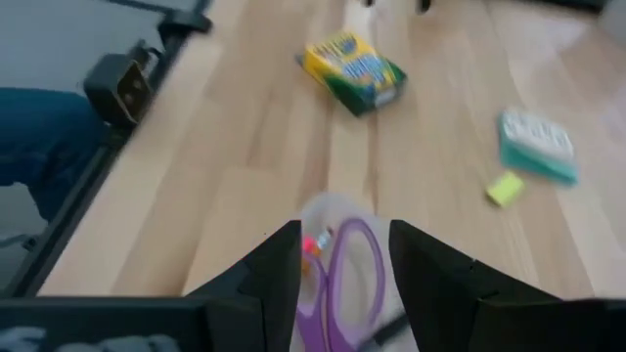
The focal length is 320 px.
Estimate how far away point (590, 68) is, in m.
0.46
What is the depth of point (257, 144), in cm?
30.1
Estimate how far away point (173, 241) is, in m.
0.24
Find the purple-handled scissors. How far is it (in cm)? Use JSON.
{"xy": [346, 336], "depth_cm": 20.0}
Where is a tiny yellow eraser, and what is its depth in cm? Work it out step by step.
Pixel: (503, 192)
Endpoints: (498, 180), (513, 198)
Span in the image = √((513 − 498)² + (198 − 180)²) = 23 px
Real span ≈ 2.1 cm
Depth = focal length × real span ÷ span in the image = 320 × 2.1 ÷ 23 = 29.2 cm
